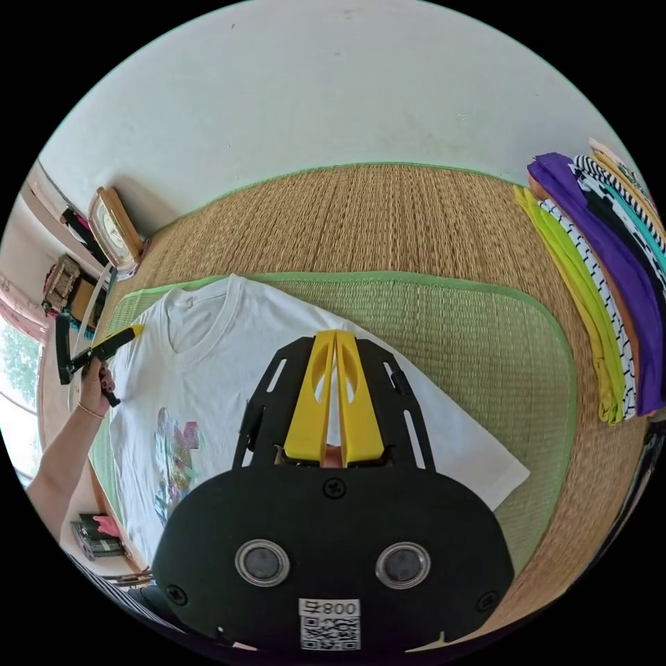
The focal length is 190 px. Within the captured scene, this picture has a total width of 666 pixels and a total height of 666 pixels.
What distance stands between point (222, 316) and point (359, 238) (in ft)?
0.657

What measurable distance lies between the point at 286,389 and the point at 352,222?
239 millimetres

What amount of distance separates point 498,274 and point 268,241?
0.306 m

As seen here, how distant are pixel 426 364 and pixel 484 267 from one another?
0.456 feet

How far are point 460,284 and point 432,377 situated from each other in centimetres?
10.3

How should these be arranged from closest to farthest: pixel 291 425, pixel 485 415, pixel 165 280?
1. pixel 291 425
2. pixel 485 415
3. pixel 165 280

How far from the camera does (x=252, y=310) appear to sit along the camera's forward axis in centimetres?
22.1

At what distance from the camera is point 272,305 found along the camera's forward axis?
0.706 feet

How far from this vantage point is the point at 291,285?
0.220 meters

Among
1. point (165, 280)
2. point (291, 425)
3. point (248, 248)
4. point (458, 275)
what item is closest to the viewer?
point (291, 425)

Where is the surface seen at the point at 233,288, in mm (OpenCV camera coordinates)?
(-130, -64, 233)

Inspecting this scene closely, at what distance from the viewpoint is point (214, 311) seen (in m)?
0.236

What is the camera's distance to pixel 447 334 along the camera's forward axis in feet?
0.533

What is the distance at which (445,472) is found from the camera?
12.4cm

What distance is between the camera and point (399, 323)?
0.175 metres

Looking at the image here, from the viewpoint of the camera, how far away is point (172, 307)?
0.271 metres

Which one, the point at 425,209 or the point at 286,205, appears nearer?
the point at 425,209

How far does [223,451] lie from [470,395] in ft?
0.843

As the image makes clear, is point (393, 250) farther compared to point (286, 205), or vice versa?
point (286, 205)

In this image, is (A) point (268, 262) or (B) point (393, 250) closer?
(B) point (393, 250)

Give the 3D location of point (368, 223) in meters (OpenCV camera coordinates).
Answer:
(0.047, -0.148, 0.226)

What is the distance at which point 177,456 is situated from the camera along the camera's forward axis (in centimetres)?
18.6

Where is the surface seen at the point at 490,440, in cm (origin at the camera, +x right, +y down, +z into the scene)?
(13.5, 8.8, 11.9)
